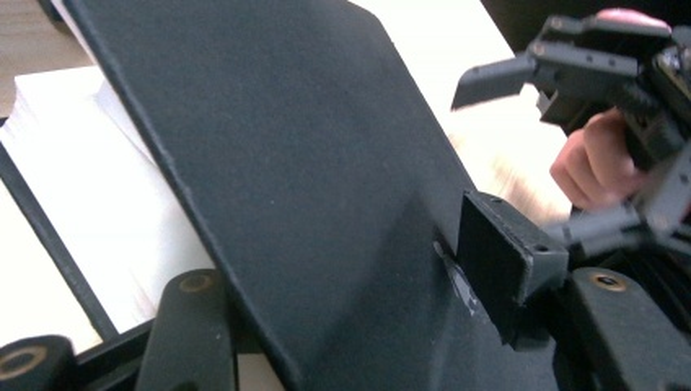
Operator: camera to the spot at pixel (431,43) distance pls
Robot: Around 29.6 centimetres.
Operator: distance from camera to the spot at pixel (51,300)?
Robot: Around 9.1 centimetres.
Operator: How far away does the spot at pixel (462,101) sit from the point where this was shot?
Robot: Around 18.9 centimetres.
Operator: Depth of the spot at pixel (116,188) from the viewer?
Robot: Around 10.9 centimetres.
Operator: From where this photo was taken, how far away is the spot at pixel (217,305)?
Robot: Around 6.5 centimetres.
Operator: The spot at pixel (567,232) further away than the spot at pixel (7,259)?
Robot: Yes.
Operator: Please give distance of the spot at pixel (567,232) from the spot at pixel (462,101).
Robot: Around 8.7 centimetres.
